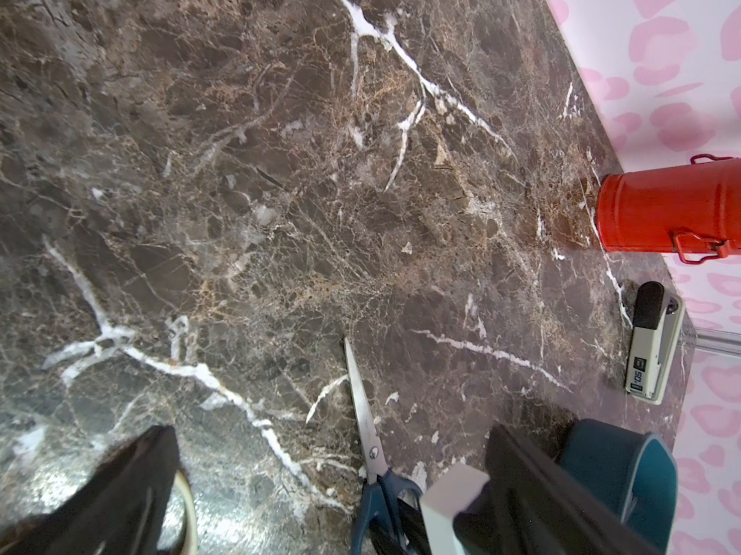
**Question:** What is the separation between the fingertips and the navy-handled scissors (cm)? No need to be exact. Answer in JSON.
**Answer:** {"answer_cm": 18}

